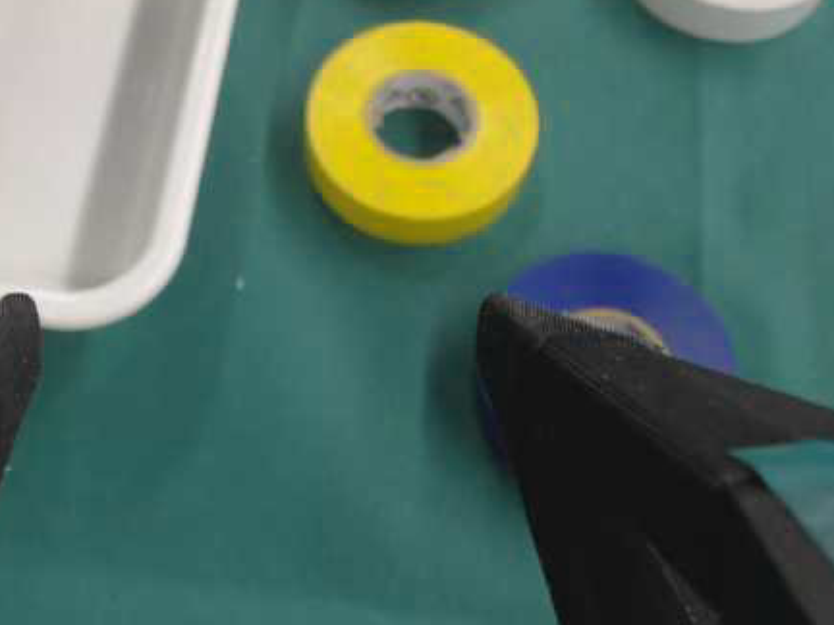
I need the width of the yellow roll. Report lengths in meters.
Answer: 0.07 m.
